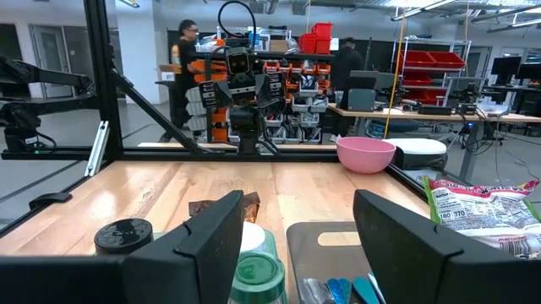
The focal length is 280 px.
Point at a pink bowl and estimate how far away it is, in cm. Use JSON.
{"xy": [365, 152], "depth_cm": 65.3}
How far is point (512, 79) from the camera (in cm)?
440.9
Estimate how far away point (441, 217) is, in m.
0.335
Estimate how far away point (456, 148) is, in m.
3.759
